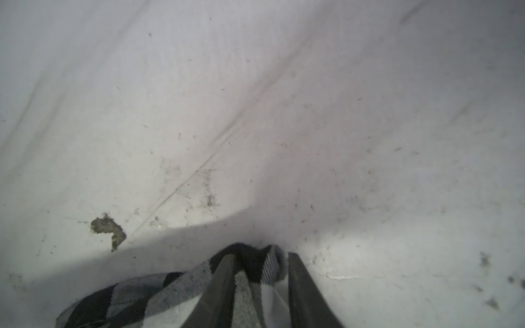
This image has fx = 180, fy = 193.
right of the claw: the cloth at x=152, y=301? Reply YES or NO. NO
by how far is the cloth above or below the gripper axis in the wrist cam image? 0.029 m down
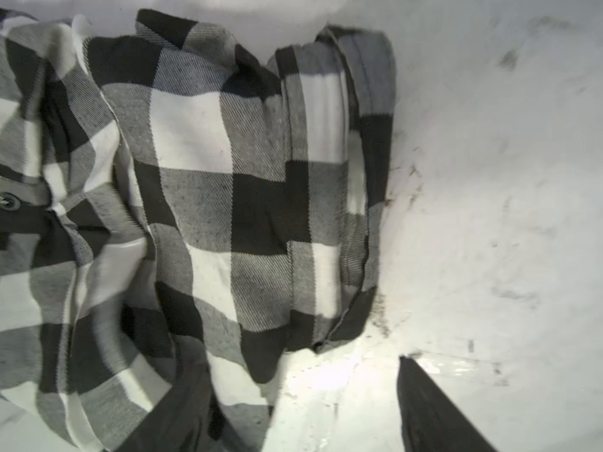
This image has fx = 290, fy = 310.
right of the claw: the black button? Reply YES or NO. NO
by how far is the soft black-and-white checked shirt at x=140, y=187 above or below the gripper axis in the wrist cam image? 0.028 m up
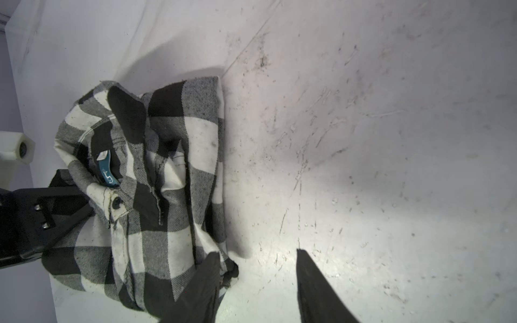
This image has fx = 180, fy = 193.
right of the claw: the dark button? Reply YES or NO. NO
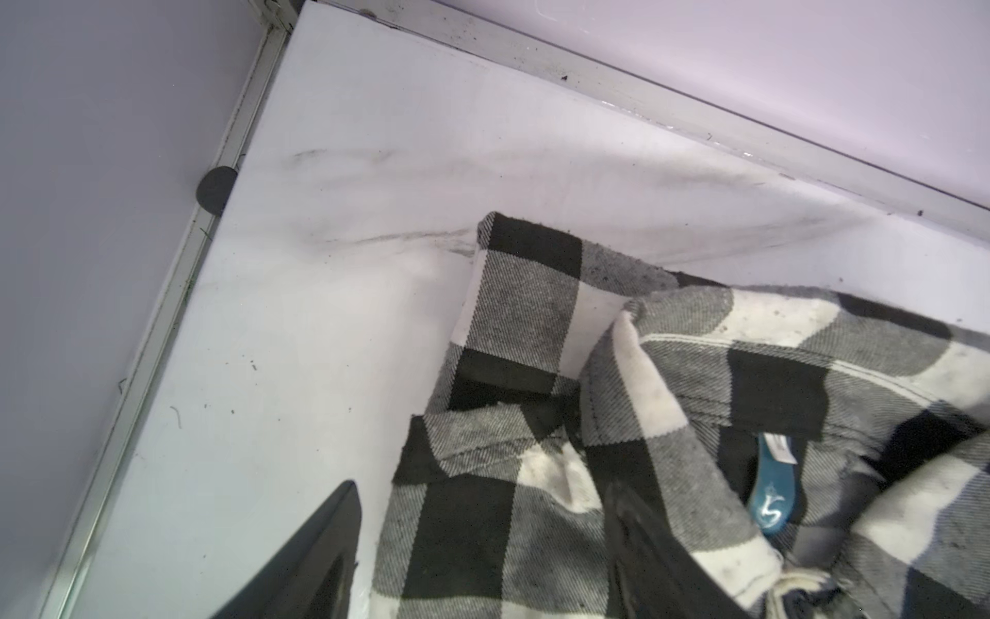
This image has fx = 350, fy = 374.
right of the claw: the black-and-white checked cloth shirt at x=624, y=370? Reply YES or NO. YES
